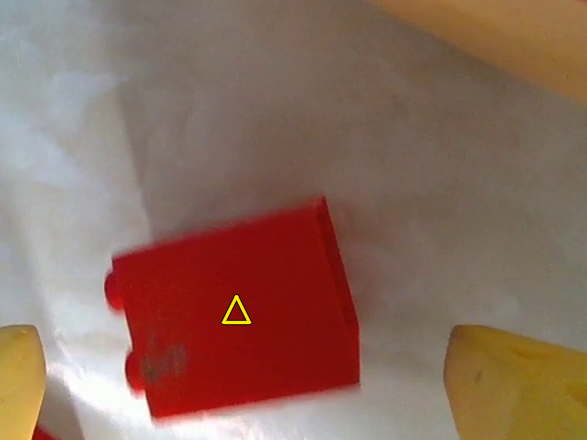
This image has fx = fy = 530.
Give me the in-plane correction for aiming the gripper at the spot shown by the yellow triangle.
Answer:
Left: 0.2 centimeters; up: 0.9 centimeters.
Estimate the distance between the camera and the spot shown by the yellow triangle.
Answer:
Roughly 9.1 centimeters.
